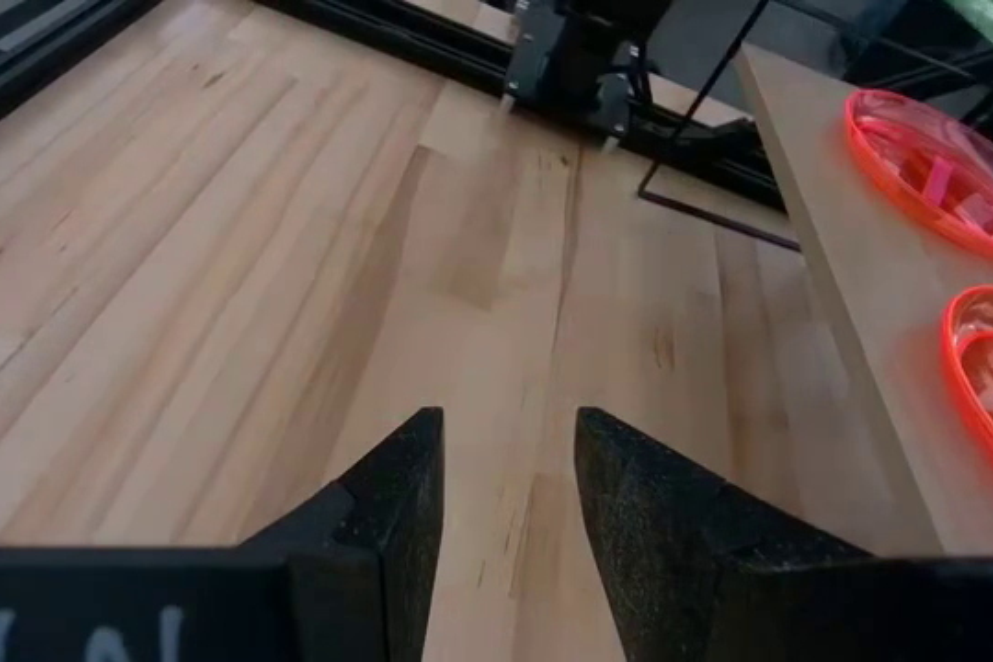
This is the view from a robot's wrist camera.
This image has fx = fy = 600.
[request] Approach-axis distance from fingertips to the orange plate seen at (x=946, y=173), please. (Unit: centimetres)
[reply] 29.8
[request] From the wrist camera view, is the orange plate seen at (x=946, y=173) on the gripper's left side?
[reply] no
